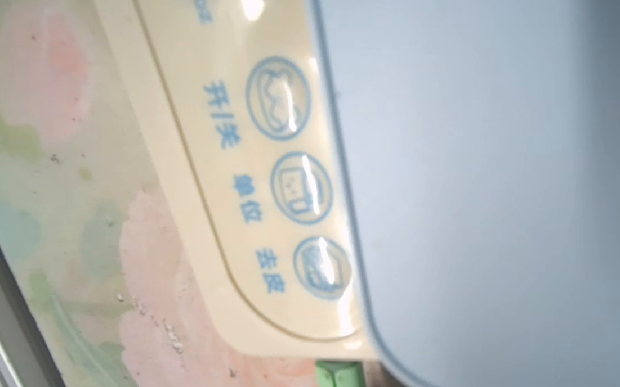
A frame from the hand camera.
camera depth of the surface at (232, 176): 75 mm
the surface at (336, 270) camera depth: 71 mm
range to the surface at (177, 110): 76 mm
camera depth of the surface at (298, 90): 63 mm
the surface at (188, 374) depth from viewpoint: 129 mm
